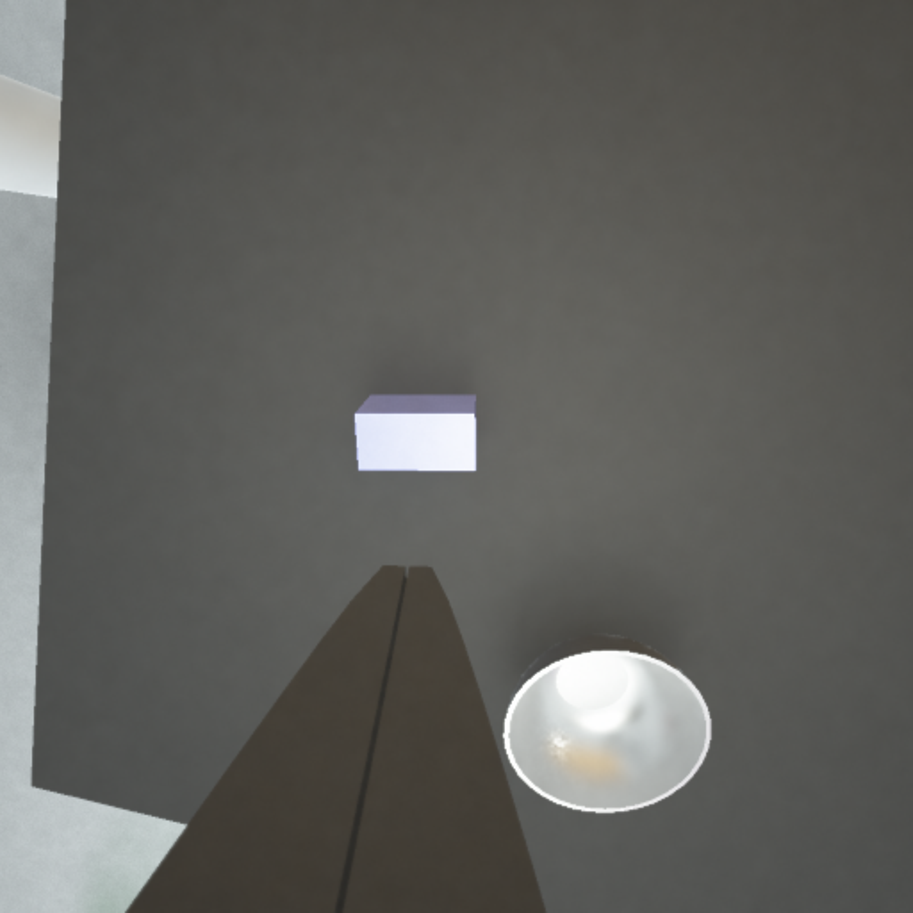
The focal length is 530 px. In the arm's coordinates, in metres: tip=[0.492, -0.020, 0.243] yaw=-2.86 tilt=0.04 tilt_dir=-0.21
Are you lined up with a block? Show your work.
Block: pixel (416, 432)
Spot straight below the gripper: (461, 365)
Error right in the image ≈ -0.023 m
Error up in the image ≈ -0.032 m
Image right, in the arm's axes = (cos(yaw), sin(yaw)) = (cos(-2.86), sin(-2.86)) = (-0.961, -0.278)
Image up, in the arm's axes = (-sin(yaw), cos(yaw)) = (0.278, -0.961)
Move = error right × image right + error up × image up = -0.023 × (-0.961, -0.278) + (-0.032) × (0.278, -0.961) = (0.013, 0.037) m
Target = tip + move = (0.492, -0.020) + (0.013, 0.037) = (0.505, 0.017) m
Length of the move = √(0.013² + 0.037²) = 0.039 m
Lined up (within 0.02 m)? 0.039 ≥ 0.02, so no
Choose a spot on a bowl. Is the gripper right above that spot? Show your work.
Bowl: pixel (605, 724)
Spot straight below the gripper: (461, 365)
Error right in the image ≈ 0.119 m
Error up in the image ≈ -0.278 m
Image right, in the arm's axes = (cos(yaw), sin(yaw)) = (cos(-2.86), sin(-2.86)) = (-0.961, -0.278)
Image up, in the arm's axes = (-sin(yaw), cos(yaw)) = (0.278, -0.961)
Move = error right × image right + error up × image up = 0.119 × (-0.961, -0.278) + (-0.278) × (0.278, -0.961) = (-0.192, 0.234) m
Target = tip + move = (0.492, -0.020) + (-0.192, 0.234) = (0.300, 0.214) m
Length of the move = √((-0.192)² + 0.234²) = 0.303 m
Lined up (within 0.02 m)? 0.303 ≥ 0.02, so no
